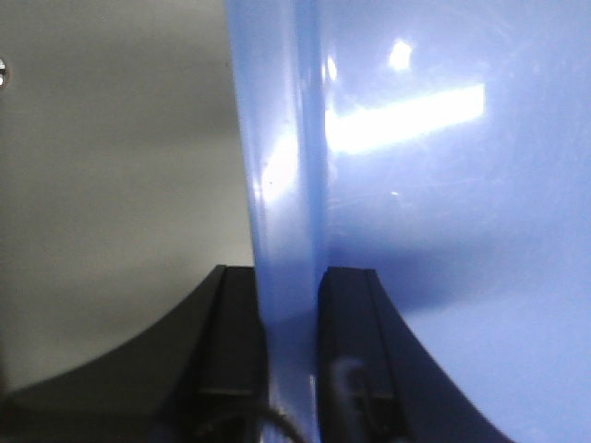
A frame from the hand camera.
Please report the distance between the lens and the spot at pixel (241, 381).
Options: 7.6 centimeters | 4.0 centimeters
7.6 centimeters
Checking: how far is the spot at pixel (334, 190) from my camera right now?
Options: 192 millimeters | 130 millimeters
130 millimeters
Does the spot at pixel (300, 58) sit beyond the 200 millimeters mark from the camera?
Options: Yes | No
No
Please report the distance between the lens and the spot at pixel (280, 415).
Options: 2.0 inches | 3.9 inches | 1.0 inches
3.9 inches
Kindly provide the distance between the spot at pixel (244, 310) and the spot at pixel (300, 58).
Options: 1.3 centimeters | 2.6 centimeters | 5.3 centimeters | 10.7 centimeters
5.3 centimeters
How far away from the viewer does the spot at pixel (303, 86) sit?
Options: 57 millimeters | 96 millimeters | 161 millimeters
96 millimeters
